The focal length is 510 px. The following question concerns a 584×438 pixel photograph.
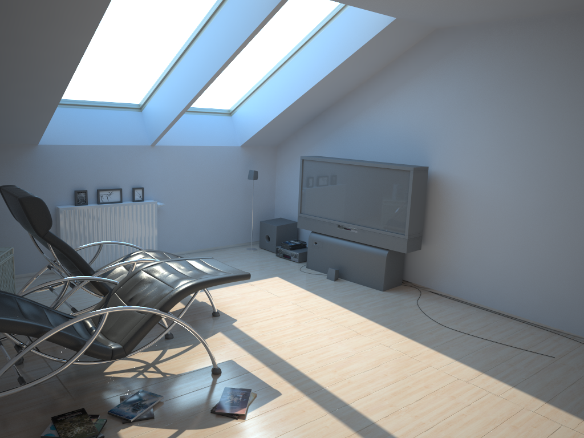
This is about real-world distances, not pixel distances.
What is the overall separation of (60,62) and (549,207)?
4.59 m

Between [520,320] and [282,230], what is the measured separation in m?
3.41

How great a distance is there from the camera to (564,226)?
15.4 feet

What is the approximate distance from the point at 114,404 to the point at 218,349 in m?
1.03

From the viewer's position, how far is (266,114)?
6.83 metres

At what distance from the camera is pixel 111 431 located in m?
3.01

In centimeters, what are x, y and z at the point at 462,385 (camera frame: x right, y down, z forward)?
(126, 123, 373)

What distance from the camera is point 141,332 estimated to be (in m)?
3.34

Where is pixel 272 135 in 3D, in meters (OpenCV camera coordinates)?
(-0.28, -1.21, 7.30)

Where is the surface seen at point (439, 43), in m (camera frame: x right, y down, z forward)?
(1.61, -1.92, 5.50)

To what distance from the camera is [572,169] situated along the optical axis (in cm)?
459

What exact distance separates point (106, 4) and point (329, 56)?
2.76 meters

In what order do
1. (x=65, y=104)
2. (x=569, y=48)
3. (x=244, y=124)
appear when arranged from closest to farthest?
(x=569, y=48) < (x=65, y=104) < (x=244, y=124)

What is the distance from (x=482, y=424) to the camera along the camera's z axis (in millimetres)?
3248

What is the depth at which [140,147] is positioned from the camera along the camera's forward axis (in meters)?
6.40

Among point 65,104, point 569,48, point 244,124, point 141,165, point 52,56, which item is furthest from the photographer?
point 244,124

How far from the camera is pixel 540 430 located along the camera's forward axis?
10.5ft

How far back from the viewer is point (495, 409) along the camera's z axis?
3.43 m

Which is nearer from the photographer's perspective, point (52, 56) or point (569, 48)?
point (52, 56)

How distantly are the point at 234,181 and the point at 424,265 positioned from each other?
3020 millimetres

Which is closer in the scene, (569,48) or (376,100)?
(569,48)

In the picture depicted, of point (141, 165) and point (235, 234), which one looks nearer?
point (141, 165)

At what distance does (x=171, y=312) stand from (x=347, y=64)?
10.9 feet
